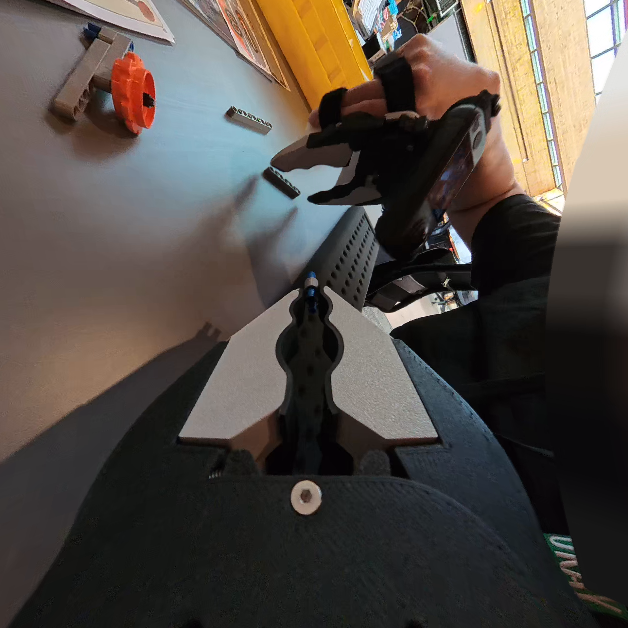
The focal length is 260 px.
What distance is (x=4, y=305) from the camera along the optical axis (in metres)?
0.105

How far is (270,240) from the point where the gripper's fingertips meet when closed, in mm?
134

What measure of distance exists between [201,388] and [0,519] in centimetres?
8.8

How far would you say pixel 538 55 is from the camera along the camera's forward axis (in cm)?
414.4

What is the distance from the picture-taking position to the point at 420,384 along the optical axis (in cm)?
7.8

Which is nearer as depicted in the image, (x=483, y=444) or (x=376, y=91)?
(x=483, y=444)

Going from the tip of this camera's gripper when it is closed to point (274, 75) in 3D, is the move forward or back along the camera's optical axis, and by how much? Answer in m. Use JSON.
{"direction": "forward", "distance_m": 0.243}

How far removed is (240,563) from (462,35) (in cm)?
769.2

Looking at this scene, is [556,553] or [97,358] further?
[556,553]

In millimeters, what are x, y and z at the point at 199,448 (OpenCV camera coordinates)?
(-27, 32, 63)

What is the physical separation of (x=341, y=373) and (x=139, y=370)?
4.48 inches

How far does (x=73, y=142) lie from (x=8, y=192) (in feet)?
0.160

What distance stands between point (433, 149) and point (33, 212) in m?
0.232

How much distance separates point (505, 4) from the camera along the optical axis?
14.851 feet

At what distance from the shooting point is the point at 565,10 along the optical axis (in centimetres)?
382.7

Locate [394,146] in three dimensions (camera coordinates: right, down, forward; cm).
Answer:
(6.5, -13.4, 21.2)

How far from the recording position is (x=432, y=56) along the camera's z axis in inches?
8.81

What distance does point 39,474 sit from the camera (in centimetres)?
9.9

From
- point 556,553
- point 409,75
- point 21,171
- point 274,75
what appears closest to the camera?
point 21,171

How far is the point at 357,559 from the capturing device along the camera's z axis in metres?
0.043

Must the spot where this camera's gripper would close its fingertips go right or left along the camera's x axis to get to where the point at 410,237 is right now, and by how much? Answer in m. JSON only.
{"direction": "right", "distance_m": 0.069}

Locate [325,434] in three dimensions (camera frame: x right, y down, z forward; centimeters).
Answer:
(0.9, 9.6, 21.0)

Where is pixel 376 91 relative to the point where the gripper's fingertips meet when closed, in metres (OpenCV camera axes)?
(0.055, -0.181, 0.078)

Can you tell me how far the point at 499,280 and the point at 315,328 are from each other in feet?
0.950

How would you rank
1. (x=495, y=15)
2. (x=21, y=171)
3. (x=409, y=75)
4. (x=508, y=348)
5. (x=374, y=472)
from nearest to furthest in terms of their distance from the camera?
(x=374, y=472), (x=21, y=171), (x=409, y=75), (x=508, y=348), (x=495, y=15)

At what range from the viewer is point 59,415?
0.354ft

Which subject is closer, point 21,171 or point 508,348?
point 21,171
